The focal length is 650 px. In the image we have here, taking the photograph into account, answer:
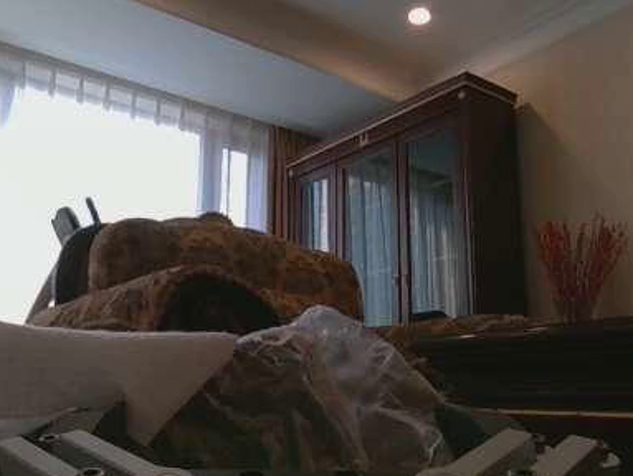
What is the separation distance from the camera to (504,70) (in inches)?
154.54

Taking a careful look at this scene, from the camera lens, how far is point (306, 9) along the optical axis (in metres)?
3.785

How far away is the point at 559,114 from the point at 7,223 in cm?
317.2

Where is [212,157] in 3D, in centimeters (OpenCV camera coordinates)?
(-75.4, -57.6, 462.8)

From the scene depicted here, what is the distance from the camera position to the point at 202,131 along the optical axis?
15.165 feet

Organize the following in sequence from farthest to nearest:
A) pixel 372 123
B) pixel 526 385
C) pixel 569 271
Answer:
pixel 372 123 > pixel 569 271 > pixel 526 385

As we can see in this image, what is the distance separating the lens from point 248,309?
131.4 cm

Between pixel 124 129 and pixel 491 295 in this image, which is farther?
pixel 124 129

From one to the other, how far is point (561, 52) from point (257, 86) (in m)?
1.786

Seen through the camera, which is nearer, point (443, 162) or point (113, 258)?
point (113, 258)

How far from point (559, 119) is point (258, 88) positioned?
5.964ft

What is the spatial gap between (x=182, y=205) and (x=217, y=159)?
0.461 metres

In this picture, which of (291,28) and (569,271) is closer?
(569,271)

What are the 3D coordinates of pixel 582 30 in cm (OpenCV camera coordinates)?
(138.0, -108.4, 356.2)

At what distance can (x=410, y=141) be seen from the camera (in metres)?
3.812

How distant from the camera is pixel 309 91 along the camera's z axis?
4256mm

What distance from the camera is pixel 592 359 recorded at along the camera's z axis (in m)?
0.808

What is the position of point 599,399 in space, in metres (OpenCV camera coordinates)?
(0.338, 0.195, 0.804)

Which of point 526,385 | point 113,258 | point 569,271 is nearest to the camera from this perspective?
point 526,385

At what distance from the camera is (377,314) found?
3.775m

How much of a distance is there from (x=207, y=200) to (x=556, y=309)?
2.428 metres

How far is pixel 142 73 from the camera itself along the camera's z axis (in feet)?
13.473

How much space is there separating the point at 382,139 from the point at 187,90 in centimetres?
136.4
